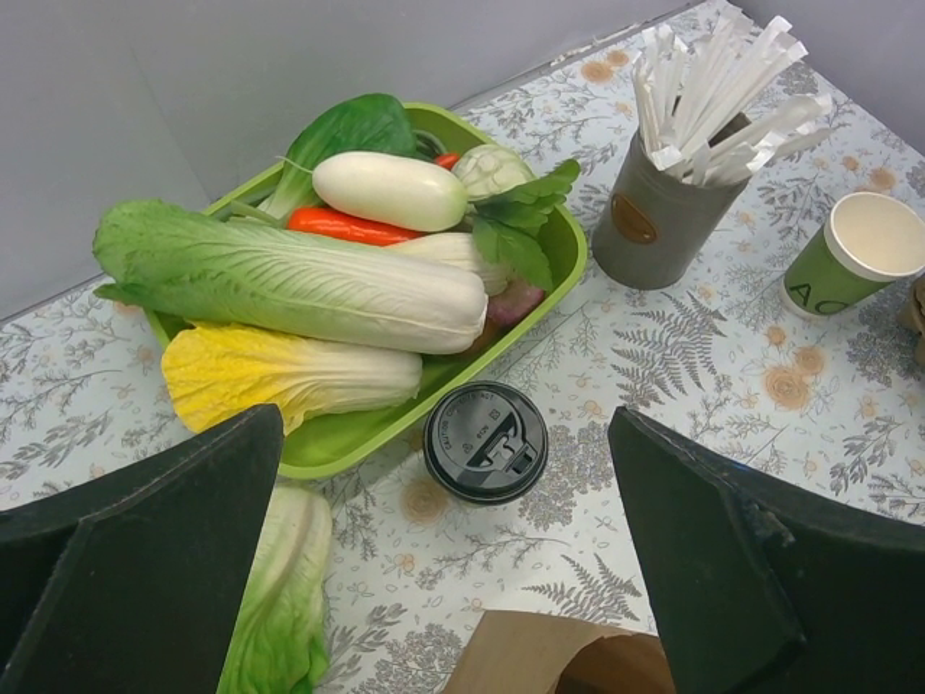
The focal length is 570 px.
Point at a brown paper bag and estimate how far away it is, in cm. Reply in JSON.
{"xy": [538, 651], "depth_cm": 21.1}
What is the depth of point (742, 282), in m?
0.595
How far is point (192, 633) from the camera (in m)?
0.100
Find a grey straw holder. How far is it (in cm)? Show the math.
Position in the image: (656, 223)
Opposite edges: (609, 199), (706, 241)
Size in the image = sqrt((706 - 609)^2 + (241 - 199)^2) = 106 px
Physical size ≈ 9.7 cm
Distance from the camera = focal length * physical size / size in the image = 570 * 9.7 / 106 = 52.2 cm
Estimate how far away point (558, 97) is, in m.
0.701
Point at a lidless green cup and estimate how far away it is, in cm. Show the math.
Position in the image: (869, 245)
Opposite edges: (830, 212), (870, 294)
Size in the image = sqrt((870 - 830)^2 + (294 - 212)^2) = 91 px
Physical size ≈ 8.3 cm
Distance from the camera = focal length * physical size / size in the image = 570 * 8.3 / 91 = 52.0 cm
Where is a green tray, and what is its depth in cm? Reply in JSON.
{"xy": [328, 444], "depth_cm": 49.7}
